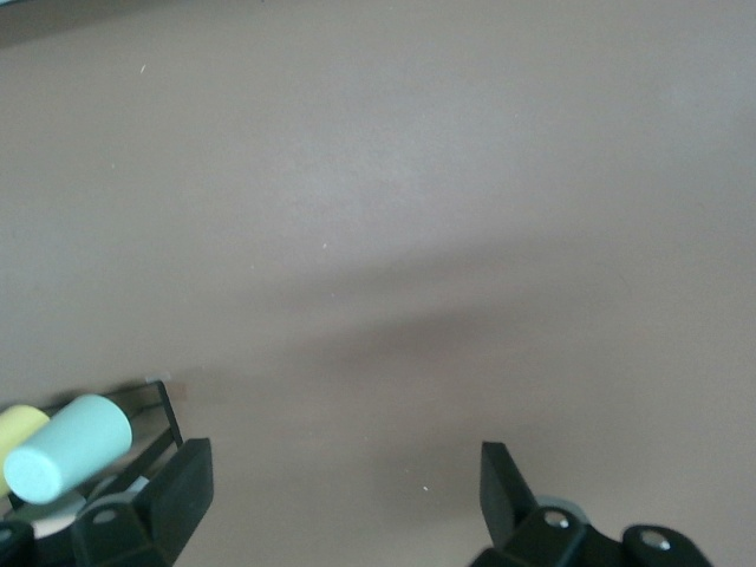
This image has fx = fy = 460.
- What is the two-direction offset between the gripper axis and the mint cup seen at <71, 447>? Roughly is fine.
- Left: 27 cm and down: 12 cm.
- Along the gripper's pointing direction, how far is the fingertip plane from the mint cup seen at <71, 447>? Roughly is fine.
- Approximately 24 cm.
